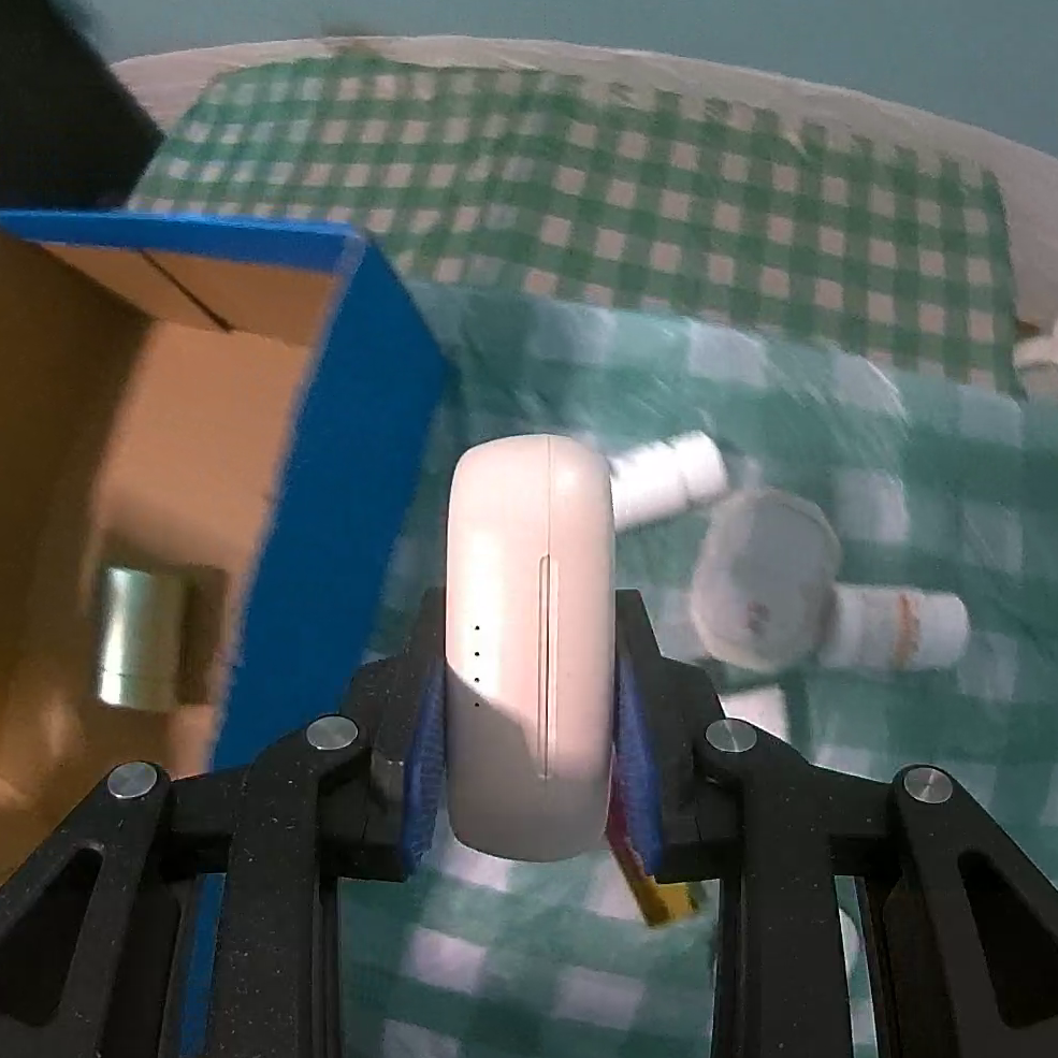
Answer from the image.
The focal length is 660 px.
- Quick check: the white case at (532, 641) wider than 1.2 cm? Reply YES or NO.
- YES
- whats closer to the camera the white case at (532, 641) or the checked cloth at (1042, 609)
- The white case
